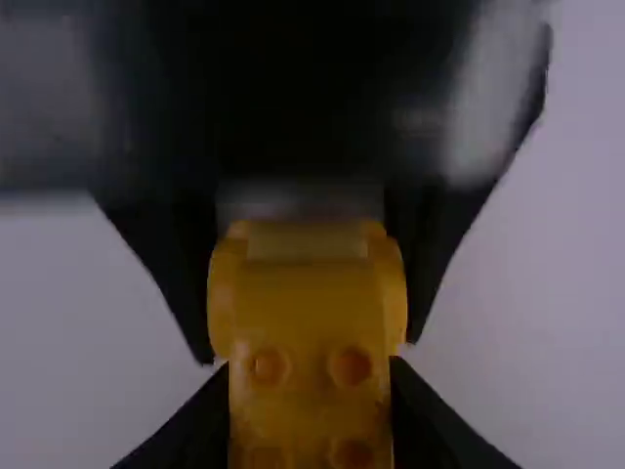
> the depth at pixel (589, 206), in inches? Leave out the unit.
5.8
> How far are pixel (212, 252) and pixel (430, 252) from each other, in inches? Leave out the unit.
2.3
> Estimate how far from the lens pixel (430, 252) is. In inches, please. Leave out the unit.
3.9
